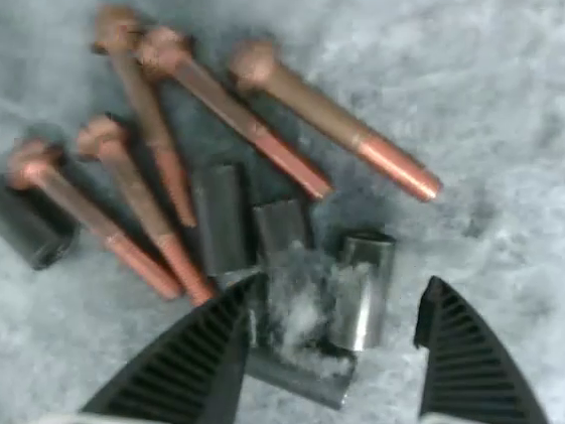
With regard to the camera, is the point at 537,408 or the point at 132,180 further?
the point at 132,180

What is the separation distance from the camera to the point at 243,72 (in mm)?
137

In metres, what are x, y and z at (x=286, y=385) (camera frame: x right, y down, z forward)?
(0.001, 0.054, 0.144)

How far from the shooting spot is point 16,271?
6.98 inches

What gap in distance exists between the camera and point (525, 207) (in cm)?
13.4

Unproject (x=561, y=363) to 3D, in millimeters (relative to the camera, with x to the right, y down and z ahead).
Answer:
(85, 46, 137)

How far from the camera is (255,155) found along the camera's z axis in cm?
15.2

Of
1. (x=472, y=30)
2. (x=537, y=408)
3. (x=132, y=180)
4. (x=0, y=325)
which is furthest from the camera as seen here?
(x=0, y=325)

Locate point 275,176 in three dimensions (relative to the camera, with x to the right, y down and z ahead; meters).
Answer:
(-0.002, -0.012, 0.151)

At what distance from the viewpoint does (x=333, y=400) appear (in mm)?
142

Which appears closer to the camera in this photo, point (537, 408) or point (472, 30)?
point (537, 408)

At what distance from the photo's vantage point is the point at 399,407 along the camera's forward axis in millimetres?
150

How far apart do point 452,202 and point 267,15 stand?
0.274ft

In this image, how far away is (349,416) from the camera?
15.4cm

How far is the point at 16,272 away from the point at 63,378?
4.4 cm

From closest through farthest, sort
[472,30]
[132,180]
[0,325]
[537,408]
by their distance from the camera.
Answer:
[537,408] < [472,30] < [132,180] < [0,325]

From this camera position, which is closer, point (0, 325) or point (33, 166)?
point (33, 166)

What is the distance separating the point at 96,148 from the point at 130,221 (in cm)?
2.8

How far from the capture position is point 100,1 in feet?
0.52

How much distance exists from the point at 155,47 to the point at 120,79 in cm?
2.5

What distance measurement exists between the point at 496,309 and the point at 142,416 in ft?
0.35

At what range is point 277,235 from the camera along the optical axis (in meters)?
0.14

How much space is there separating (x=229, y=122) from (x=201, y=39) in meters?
0.03
